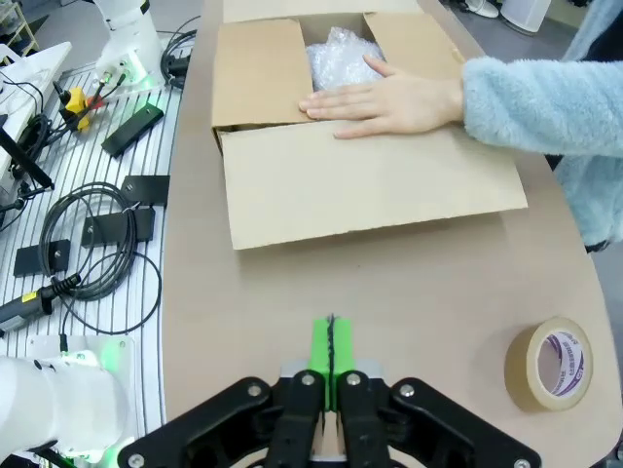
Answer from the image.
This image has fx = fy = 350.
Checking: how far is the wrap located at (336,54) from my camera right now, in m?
Approximately 0.455 m.

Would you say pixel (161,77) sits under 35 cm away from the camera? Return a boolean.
false

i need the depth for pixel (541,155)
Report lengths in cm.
Around 48.7 cm.

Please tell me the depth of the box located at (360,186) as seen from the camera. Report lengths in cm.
Roughly 34.5 cm from the viewpoint.

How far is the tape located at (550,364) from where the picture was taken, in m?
I'd say 0.349 m.

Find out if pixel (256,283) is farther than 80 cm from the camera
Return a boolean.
false

